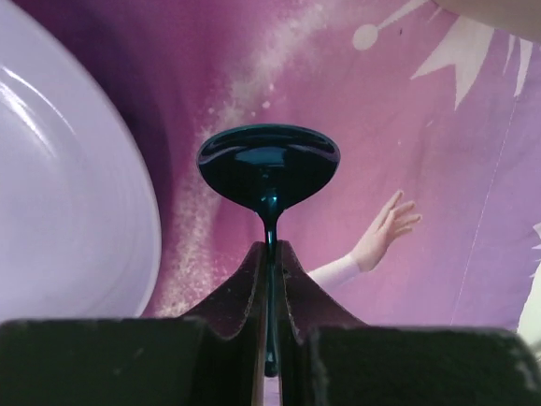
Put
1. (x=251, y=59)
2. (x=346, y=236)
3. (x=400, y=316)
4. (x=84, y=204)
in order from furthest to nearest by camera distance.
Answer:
(x=400, y=316) → (x=346, y=236) → (x=84, y=204) → (x=251, y=59)

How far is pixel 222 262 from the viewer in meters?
0.191

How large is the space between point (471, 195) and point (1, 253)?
232mm

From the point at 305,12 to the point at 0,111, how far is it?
125 millimetres

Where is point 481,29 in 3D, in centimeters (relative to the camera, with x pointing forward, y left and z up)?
(14.2, -8.5, 7.0)

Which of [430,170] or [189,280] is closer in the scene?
[430,170]

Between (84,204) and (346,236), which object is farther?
(346,236)

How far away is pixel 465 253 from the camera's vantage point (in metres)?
0.198

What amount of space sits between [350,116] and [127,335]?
0.141 metres

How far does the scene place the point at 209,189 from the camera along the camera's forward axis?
17.0 cm

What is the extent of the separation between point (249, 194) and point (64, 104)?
0.266ft

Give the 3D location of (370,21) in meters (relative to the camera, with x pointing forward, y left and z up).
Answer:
(0.139, -0.039, 0.070)

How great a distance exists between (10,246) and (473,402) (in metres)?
0.203

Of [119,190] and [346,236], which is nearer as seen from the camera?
[119,190]

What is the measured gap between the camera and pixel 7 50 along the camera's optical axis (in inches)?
5.08

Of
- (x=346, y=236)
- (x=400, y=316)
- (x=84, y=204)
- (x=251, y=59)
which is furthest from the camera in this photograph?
(x=400, y=316)

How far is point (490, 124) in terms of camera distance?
6.37 inches

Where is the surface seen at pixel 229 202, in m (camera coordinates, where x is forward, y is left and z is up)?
(0.174, 0.019, 0.000)

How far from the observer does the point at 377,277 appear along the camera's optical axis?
202 millimetres

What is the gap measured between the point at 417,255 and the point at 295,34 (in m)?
0.130

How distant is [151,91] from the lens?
0.147 metres

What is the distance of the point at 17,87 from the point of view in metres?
0.140

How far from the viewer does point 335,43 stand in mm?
142
